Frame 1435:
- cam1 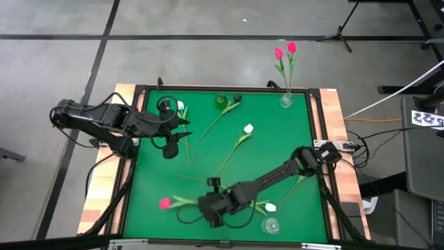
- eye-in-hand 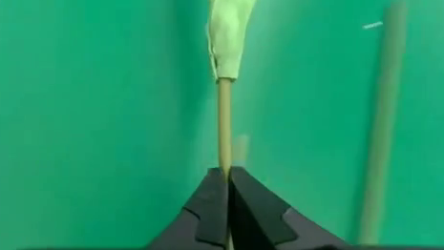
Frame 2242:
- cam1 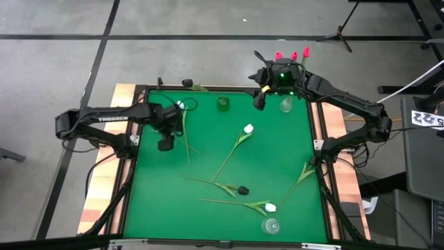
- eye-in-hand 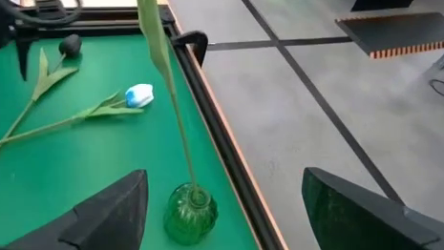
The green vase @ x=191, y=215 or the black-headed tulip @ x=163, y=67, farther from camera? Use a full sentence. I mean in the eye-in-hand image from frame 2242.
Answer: Between the green vase @ x=191, y=215 and the black-headed tulip @ x=163, y=67, the more distant from the lens is the green vase.
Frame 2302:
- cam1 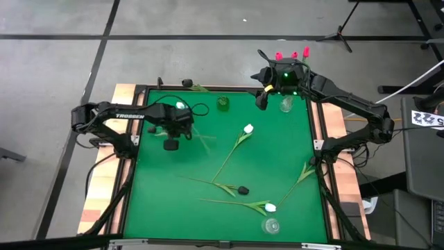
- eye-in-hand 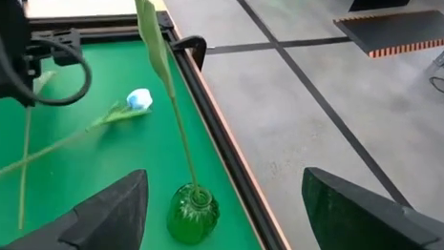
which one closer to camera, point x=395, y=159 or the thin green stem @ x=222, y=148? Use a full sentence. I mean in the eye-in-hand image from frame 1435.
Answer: The nearer to the camera, of point x=395, y=159 and the thin green stem @ x=222, y=148, is the thin green stem @ x=222, y=148.
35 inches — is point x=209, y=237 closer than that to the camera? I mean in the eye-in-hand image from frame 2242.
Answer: yes
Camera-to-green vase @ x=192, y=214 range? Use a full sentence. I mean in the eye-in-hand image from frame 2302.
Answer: The scene depth at the green vase @ x=192, y=214 is 14.9 inches.
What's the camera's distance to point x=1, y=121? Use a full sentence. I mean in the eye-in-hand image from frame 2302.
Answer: Point x=1, y=121 has a depth from the camera of 17.6 inches.
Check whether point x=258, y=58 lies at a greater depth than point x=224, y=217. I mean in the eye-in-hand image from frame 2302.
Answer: yes
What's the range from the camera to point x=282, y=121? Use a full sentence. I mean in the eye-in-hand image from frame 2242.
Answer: Point x=282, y=121 lies at roughly 71.0 inches from the camera.
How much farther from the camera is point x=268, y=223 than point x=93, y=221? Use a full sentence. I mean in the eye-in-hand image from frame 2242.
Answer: Point x=268, y=223 is farther from the camera than point x=93, y=221 by 14.8 inches.
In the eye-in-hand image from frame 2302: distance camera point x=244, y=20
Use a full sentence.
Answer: The camera sees point x=244, y=20 at a depth of 95.1 inches.
